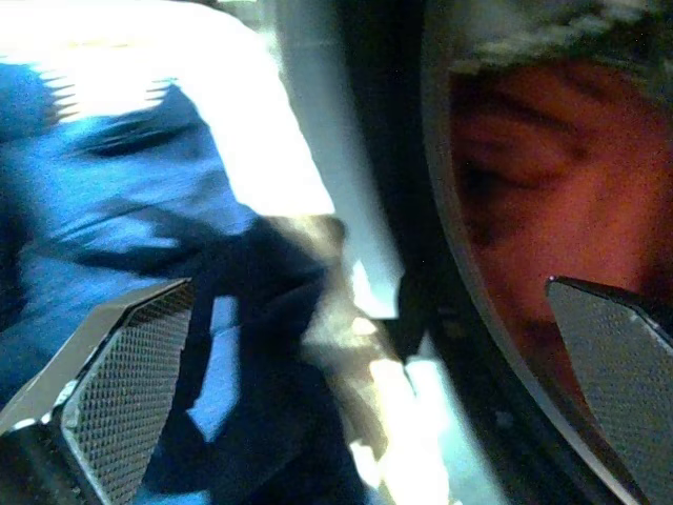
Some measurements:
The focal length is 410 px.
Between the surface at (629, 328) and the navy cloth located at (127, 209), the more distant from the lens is the navy cloth located at (127, 209).
